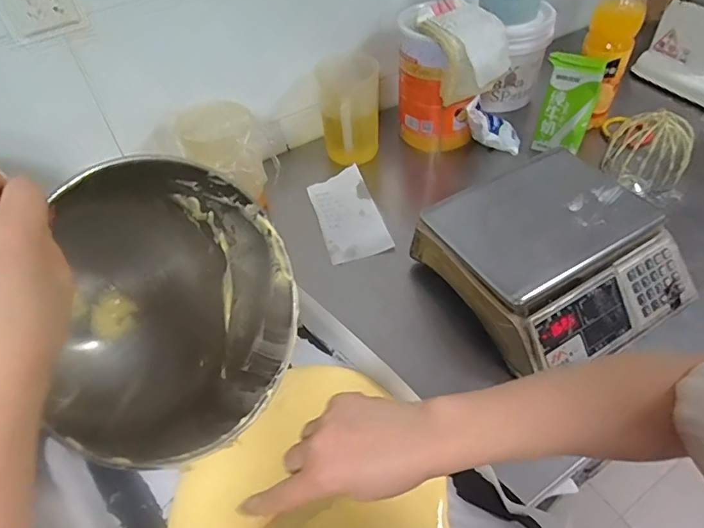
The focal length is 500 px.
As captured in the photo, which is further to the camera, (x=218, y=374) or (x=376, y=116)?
(x=376, y=116)

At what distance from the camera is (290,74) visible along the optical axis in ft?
4.129

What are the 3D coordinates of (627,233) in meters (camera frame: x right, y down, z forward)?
(0.428, -0.047, 0.768)

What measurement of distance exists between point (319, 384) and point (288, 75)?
2.807 ft

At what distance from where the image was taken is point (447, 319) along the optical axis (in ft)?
2.900

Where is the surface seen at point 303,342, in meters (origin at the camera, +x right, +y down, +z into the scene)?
(-0.078, 0.126, 0.796)

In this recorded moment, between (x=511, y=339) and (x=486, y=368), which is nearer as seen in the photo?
(x=511, y=339)

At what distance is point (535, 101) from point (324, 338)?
33.11 inches

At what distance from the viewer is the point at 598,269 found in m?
0.721

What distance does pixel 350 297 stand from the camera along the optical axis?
2.893 ft

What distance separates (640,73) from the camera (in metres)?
1.295

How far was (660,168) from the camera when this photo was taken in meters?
0.893

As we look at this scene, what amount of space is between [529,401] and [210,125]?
68.2cm

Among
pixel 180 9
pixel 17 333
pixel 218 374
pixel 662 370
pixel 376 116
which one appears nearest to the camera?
pixel 17 333

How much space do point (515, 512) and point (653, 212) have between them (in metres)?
0.525

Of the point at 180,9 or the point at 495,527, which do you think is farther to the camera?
the point at 180,9

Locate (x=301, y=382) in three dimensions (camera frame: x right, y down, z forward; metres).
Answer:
(-0.076, 0.176, 0.736)

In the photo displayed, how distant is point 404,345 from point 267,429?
27.3 centimetres

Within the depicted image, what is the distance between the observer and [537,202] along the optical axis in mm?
799

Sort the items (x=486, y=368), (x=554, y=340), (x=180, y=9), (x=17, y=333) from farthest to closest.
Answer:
(x=180, y=9)
(x=486, y=368)
(x=554, y=340)
(x=17, y=333)

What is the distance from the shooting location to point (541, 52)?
113.4cm

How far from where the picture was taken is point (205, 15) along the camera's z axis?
1.173 metres

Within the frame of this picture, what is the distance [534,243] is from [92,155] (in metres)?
0.777
